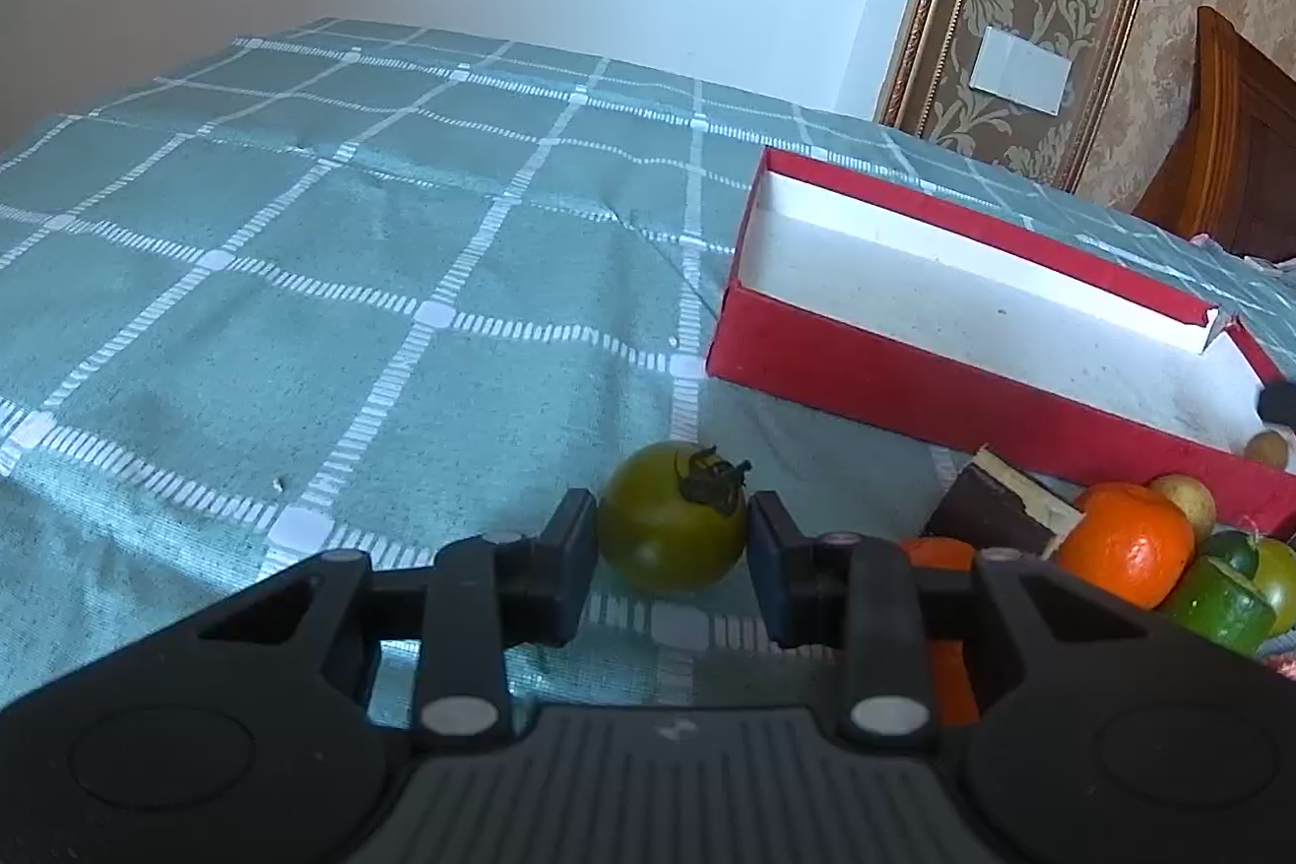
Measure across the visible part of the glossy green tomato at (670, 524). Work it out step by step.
Actual span ≈ 3.1 cm
Endpoints: (667, 592), (675, 441)
Span in pixels = √((675 − 667)² + (592 − 441)²) = 151 px
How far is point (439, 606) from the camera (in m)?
0.08
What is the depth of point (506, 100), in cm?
47.1
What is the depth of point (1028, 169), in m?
0.98
